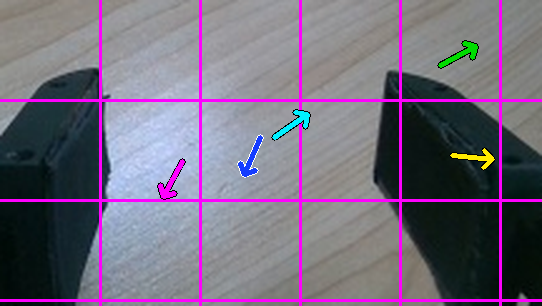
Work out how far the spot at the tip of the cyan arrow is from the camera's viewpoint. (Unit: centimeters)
About 16.5 cm
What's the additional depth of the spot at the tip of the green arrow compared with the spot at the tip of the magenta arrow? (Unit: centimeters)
About 7.2 cm
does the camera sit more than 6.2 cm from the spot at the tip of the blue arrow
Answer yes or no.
Yes
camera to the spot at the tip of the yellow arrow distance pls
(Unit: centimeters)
About 7.7 cm
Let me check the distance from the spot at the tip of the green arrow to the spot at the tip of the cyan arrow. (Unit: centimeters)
About 8.2 cm
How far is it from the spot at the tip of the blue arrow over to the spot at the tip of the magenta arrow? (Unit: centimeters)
About 2.3 cm
